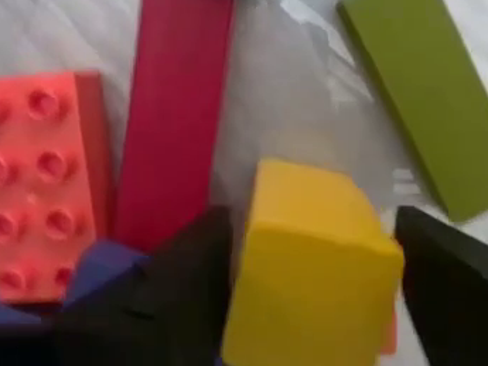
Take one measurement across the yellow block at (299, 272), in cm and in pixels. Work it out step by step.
Real size: about 2.8 cm
Edges: (240, 261), (394, 292)
Size in the image = sqrt((394 - 240)^2 + (292 - 261)^2) = 157 px
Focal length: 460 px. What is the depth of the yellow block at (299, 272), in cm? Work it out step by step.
Distance = focal length * real size / size in the image = 460 * 2.8 / 157 = 8.2 cm
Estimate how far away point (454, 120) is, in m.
0.125
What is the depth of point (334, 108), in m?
0.139
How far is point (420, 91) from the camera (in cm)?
12.4
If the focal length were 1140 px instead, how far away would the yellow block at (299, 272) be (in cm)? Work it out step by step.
Distance = focal length * real size / size in the image = 1140 * 2.8 / 157 = 20.3 cm
